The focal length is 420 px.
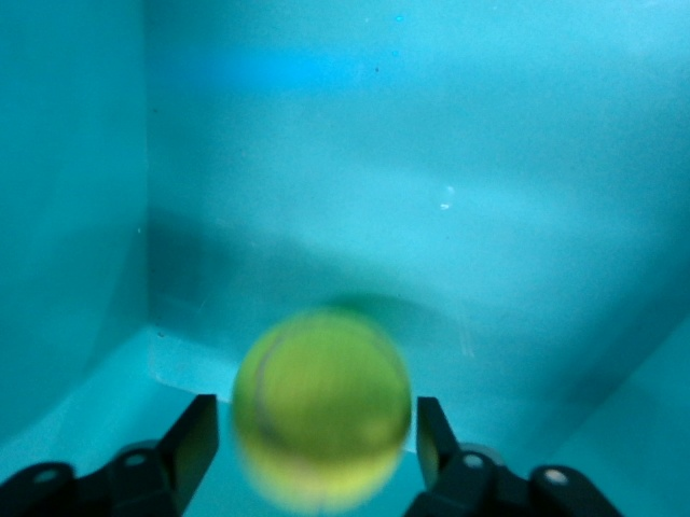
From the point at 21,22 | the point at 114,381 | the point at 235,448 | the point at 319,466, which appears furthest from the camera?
the point at 235,448

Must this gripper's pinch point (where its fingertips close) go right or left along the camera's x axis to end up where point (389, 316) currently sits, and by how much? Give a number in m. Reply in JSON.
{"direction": "right", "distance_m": 0.029}

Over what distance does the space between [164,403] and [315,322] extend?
0.374 feet

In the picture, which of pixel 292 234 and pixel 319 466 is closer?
pixel 319 466

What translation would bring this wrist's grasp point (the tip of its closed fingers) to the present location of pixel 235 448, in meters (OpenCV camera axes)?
(-0.046, 0.036, 0.046)

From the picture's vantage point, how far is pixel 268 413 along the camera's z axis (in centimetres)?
13.1

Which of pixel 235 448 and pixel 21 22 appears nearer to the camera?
pixel 21 22

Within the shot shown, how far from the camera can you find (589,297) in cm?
16.1

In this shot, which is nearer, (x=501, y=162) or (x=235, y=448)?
(x=501, y=162)

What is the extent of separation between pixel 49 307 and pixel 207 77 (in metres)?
0.088

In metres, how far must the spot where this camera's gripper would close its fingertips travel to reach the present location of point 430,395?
0.065

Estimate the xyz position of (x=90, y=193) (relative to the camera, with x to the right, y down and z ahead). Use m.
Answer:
(-0.081, -0.021, 0.130)

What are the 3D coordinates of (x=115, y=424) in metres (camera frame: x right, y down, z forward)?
(-0.110, 0.078, 0.196)

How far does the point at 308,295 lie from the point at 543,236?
0.309 ft

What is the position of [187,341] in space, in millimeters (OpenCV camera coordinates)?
(-79, 40, 204)

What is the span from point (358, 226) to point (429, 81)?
56mm

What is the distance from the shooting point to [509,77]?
0.122m

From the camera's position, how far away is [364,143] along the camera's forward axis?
138mm

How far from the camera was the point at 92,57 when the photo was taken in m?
0.113

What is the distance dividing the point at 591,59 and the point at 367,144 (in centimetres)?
6.9

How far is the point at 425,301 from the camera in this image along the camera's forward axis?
0.562ft

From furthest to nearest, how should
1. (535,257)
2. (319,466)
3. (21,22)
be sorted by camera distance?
1. (535,257)
2. (319,466)
3. (21,22)

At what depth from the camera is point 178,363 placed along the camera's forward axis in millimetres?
213

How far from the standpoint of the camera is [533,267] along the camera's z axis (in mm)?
156

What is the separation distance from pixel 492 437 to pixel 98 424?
7.44 inches

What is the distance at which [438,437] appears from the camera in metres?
0.122

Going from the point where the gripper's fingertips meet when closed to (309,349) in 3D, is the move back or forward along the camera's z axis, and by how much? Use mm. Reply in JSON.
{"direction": "back", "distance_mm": 19}
